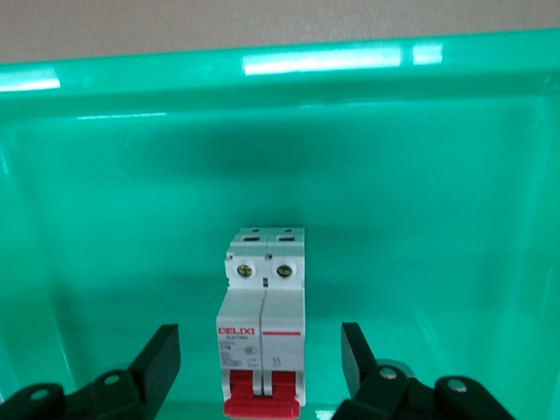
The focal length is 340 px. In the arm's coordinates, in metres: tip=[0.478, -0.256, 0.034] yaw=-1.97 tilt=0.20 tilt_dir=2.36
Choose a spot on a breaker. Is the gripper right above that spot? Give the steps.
Breaker: at (262, 337)
Going straight down, the gripper lands at: (259, 334)
Gap right in the image: about 0.005 m
Gap up in the image: about 0.017 m
Image right, in the arm's axes = (cos(yaw), sin(yaw)) = (cos(-1.97), sin(-1.97)) = (-0.389, -0.921)
Image up, in the arm's axes = (-sin(yaw), cos(yaw)) = (0.921, -0.389)
Move = gap right * image right + gap up * image up = 0.005 * (-0.389, -0.921) + 0.017 * (0.921, -0.389) = (0.014, -0.011) m
Target = tip + move = (0.478, -0.256) + (0.014, -0.011) = (0.492, -0.267) m
Distance to move = sqrt(0.014^2 + (-0.011)^2) = 0.018 m
Lined up (within 0.02 m)? 0.018 < 0.02, so yes
